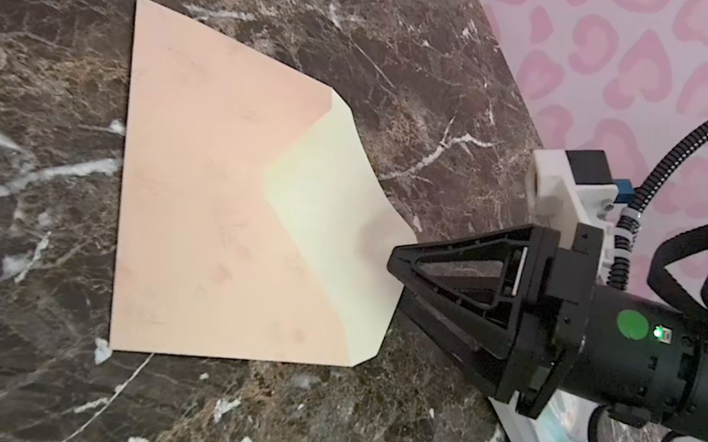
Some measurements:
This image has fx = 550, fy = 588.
Depth of the point at (x=224, y=376) from the viewer, in cm? Its depth is about 23.3 cm.
Between the point at (x=271, y=109) and the point at (x=189, y=369), which is further from where the shot was taken? The point at (x=271, y=109) sits farther back.
Find the distance between the point at (x=109, y=324) and the camera. (Unit: cm) The depth is 21.1 cm.
As seen in the photo, which lies farther from the camera: the point at (x=486, y=108) or the point at (x=443, y=267)? The point at (x=486, y=108) is farther.
If you stretched a string from the point at (x=486, y=108) straight to the point at (x=271, y=109), how long would it be, in cm? It comes to 27.5 cm.
Report the depth value at the point at (x=599, y=173). (Unit: cm) I'd estimate 31.7 cm.
Estimate the distance that separates the point at (x=224, y=376) and the point at (x=599, y=173). (Unit: cm) About 23.4 cm apart.
